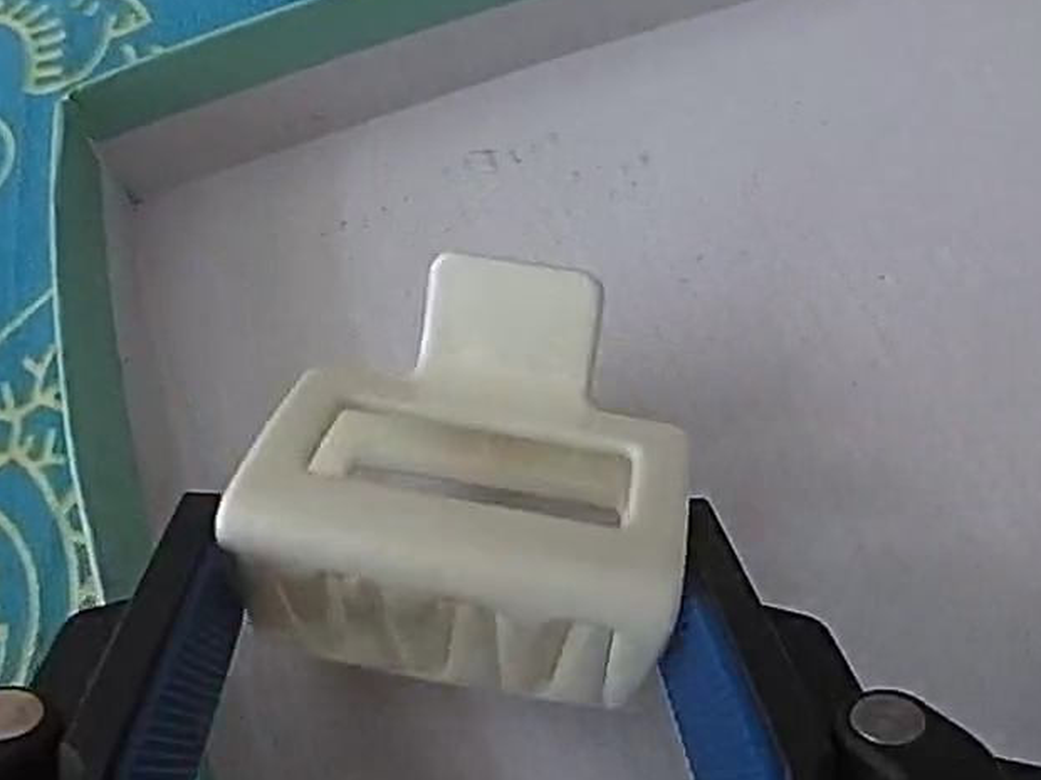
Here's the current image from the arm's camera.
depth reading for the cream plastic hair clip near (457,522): 0.106 m
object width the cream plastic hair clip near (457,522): 0.049 m
